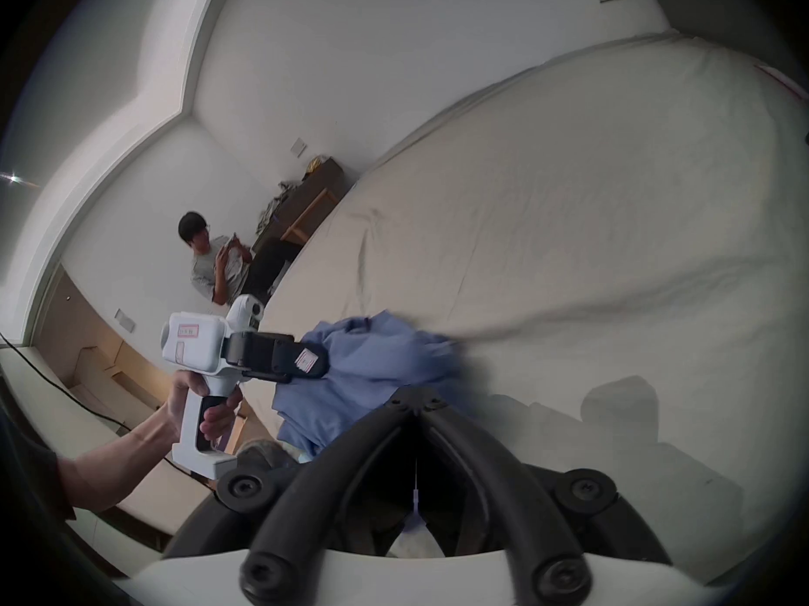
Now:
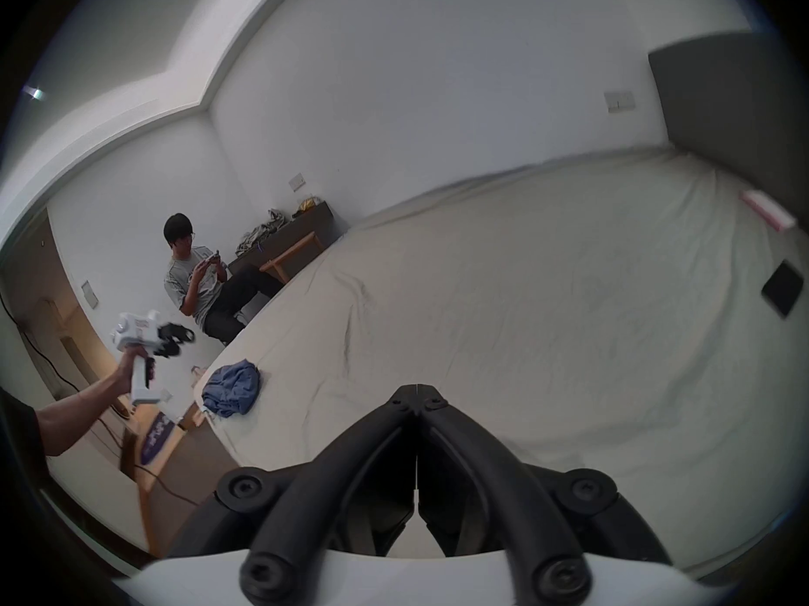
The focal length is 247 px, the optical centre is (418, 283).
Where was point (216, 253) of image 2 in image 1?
[233, 236]
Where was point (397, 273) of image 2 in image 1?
[409, 187]
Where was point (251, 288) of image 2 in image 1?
[277, 259]
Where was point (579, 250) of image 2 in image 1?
[602, 111]
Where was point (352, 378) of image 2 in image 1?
[367, 295]
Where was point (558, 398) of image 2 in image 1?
[627, 249]
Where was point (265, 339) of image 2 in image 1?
[289, 294]
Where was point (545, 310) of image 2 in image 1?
[579, 164]
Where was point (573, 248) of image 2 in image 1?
[594, 110]
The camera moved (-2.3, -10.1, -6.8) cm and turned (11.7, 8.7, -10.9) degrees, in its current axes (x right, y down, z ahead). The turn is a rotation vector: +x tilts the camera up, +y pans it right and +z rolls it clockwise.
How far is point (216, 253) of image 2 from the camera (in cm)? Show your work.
Same point in image 1: (233, 236)
Lens distortion: too large to triangulate
Estimated depth ≈ 122.6 cm
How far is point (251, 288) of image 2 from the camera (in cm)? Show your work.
Same point in image 1: (277, 259)
Lens distortion: too large to triangulate
Estimated depth ≈ 143.0 cm
